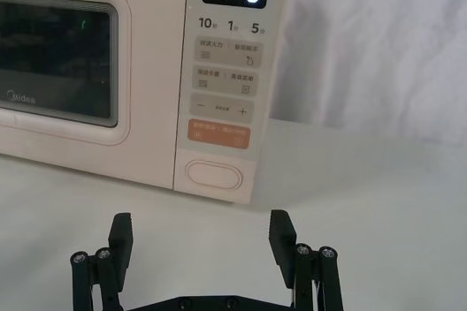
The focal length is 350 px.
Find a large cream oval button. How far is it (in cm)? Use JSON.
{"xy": [211, 174], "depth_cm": 34.8}
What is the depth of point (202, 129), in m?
0.332
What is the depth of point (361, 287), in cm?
28.7
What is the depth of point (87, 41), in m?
0.335
